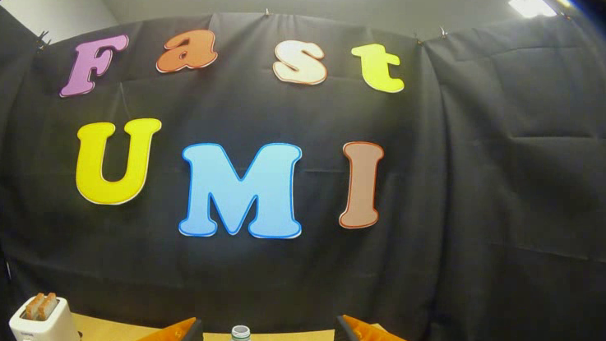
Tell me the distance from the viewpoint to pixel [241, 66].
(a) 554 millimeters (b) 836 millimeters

b

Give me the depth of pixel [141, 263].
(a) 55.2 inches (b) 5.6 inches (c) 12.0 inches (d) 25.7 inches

d

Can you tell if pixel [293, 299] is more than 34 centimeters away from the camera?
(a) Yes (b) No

a

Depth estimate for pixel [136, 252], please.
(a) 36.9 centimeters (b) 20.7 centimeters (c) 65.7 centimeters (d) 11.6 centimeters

c

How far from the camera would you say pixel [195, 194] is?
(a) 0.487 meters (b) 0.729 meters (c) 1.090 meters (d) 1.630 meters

b

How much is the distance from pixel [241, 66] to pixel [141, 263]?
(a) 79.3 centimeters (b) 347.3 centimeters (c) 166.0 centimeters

a

